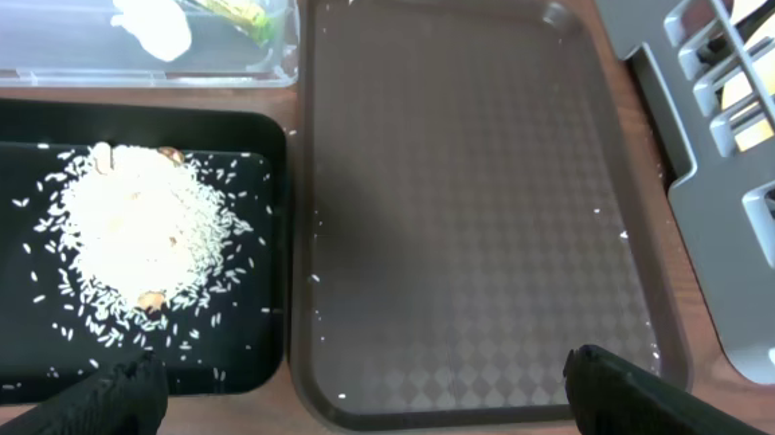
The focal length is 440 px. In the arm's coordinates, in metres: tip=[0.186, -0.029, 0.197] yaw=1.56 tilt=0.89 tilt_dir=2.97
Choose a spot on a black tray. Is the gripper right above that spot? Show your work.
Black tray: pixel (477, 261)
Going straight down, the gripper lands at: (297, 397)
Gap right in the picture ≈ 0.131 m
Gap up in the picture ≈ 0.100 m
Picture right, in the arm's axes = (cos(yaw), sin(yaw)) = (cos(1.56), sin(1.56)) = (0.011, 1.000)
Picture up, in the arm's axes = (-sin(yaw), cos(yaw)) = (-1.000, 0.011)
Move = gap right · picture right + gap up · picture up = 0.131 · (0.011, 1.000) + 0.100 · (-1.000, 0.011) = (-0.099, 0.132) m
New position = tip + move = (0.186, -0.029) + (-0.099, 0.132) = (0.087, 0.103) m
Distance to move = √((-0.099)² + 0.132²) = 0.165 m
Lined up (within 0.02 m)? 0.165 ≥ 0.02, so no
